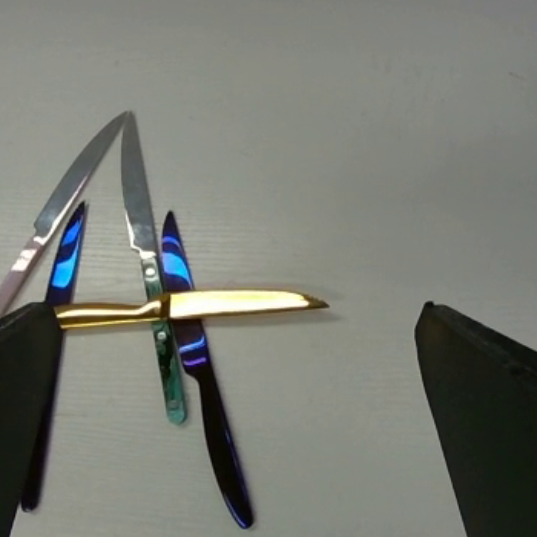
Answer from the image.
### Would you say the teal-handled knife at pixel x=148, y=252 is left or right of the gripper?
Left

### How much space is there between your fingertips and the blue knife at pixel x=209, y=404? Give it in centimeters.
Approximately 25.7cm

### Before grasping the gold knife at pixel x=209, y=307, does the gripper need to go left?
Yep

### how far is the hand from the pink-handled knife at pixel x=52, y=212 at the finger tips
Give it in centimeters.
Approximately 33.3cm

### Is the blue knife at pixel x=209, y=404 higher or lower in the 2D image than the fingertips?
Lower

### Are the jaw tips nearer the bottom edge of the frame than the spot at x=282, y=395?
Nope

